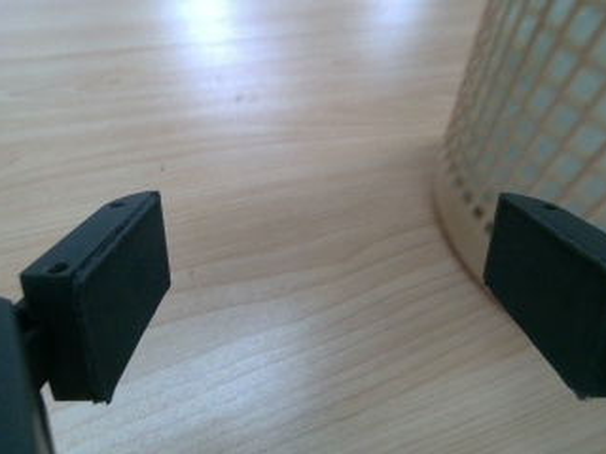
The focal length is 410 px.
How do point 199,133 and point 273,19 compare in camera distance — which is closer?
point 199,133

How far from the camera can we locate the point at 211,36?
1.063 feet

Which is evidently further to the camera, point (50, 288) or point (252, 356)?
point (252, 356)

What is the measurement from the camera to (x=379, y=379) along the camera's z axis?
175 millimetres

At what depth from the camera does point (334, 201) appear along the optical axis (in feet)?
0.763

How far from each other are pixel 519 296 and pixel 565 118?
8.0 cm

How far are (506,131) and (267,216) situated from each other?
121mm

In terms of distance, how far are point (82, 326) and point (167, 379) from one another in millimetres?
109

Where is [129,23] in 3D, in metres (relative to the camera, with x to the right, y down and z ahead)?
(-0.137, -0.161, 0.324)

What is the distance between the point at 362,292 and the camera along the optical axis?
7.84 inches

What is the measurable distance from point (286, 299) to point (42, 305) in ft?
0.431

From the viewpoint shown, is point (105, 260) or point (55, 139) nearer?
point (105, 260)

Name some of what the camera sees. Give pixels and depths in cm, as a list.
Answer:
- lattice wall (584, 114): 13.2 cm

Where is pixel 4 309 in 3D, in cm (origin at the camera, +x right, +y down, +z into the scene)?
(-5.0, 1.4, 6.8)

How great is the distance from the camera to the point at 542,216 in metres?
0.088

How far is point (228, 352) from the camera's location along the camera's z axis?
0.175m

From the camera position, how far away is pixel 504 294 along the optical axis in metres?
0.098

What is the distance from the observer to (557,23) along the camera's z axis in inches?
5.16
